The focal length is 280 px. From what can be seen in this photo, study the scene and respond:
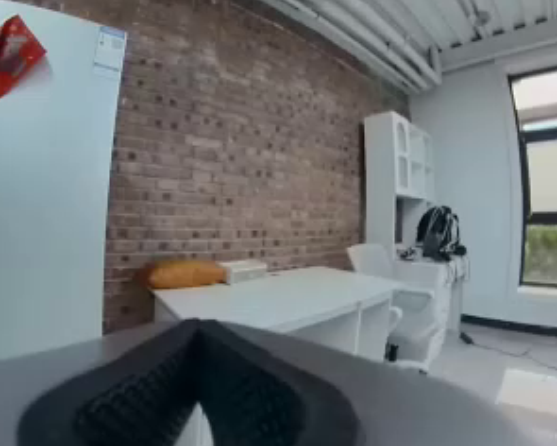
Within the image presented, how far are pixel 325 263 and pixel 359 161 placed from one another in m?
0.910

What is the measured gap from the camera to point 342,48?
226.3 cm

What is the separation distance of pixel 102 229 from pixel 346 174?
78.53 inches

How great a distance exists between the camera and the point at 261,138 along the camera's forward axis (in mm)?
1624

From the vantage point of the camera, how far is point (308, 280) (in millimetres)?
1559

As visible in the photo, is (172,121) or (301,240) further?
(301,240)

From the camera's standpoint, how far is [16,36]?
1.093 ft

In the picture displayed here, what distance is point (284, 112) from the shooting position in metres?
1.747

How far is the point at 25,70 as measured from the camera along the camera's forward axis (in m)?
0.364

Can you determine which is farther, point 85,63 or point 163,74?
point 163,74

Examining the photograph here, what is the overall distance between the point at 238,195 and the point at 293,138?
0.583m

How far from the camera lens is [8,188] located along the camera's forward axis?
0.382 m

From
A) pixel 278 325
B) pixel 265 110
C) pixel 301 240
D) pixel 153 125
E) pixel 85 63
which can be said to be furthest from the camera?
pixel 301 240

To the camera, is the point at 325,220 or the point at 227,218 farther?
the point at 325,220

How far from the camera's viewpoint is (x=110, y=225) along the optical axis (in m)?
1.059

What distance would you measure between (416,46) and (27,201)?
3.650m

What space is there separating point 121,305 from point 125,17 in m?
1.360

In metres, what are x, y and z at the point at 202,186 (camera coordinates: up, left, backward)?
(0.180, 0.371, -1.367)

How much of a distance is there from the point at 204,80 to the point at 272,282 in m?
1.107

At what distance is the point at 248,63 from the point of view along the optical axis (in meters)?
1.528

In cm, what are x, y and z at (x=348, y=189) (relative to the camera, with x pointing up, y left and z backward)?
(25.2, -55.6, -228.8)

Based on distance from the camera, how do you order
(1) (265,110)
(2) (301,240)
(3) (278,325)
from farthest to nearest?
(2) (301,240), (1) (265,110), (3) (278,325)

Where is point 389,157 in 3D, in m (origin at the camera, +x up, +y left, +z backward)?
(0.483, -0.880, -2.200)
